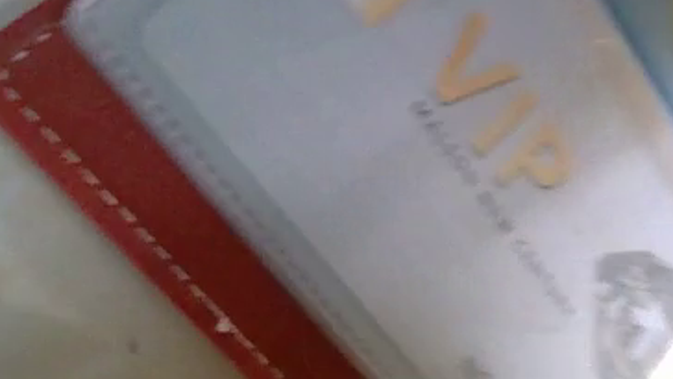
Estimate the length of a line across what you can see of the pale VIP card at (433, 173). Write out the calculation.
Physical span: about 5.8 cm
Endpoints: (294, 289), (613, 24)
Span in pixels = sqrt((613 - 294)^2 + (289 - 24)^2) = 415 px
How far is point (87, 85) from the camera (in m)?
0.080
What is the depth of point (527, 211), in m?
0.100
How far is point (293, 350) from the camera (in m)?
0.092
